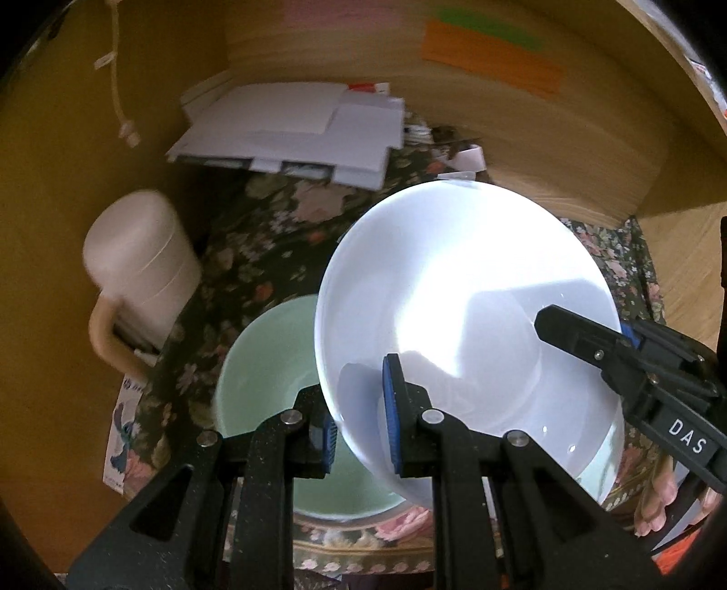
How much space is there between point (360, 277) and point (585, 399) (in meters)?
0.130

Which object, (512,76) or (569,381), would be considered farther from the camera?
(512,76)

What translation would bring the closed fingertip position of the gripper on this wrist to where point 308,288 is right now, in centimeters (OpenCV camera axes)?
(-5.4, -3.8, 14.1)

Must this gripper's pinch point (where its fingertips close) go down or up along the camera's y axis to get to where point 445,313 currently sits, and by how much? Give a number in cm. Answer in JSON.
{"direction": "up", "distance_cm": 2.4}

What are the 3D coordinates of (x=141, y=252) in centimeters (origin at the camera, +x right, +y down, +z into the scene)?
(-13.7, -2.5, 13.1)

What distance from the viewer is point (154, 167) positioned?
0.185m

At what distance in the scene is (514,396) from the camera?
4.95 inches

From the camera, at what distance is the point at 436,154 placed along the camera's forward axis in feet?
0.969

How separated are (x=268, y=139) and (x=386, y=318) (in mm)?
183

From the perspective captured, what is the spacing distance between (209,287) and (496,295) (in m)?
0.216

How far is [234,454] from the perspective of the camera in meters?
0.063

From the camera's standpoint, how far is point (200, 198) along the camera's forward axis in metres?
0.267

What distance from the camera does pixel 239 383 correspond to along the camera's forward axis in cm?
15.1

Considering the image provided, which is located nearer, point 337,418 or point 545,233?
point 337,418

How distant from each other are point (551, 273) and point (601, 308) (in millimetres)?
36

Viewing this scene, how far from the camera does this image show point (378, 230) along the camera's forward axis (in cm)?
11.7

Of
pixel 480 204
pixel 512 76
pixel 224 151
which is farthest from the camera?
pixel 512 76

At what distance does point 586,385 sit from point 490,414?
0.055 metres

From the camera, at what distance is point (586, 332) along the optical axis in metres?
0.093

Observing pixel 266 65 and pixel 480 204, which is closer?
pixel 480 204

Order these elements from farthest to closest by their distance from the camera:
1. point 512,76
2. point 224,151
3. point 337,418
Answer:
point 512,76
point 224,151
point 337,418

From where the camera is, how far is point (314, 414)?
0.264ft

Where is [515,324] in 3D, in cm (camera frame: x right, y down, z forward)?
(8.5, 1.8, 13.9)

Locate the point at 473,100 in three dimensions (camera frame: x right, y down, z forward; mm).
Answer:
(151, -263, 294)

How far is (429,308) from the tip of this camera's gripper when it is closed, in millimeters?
44

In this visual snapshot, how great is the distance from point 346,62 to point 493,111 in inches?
8.34

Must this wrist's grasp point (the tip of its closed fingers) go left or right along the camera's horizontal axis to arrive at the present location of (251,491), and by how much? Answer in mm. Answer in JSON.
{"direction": "left", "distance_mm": 25}
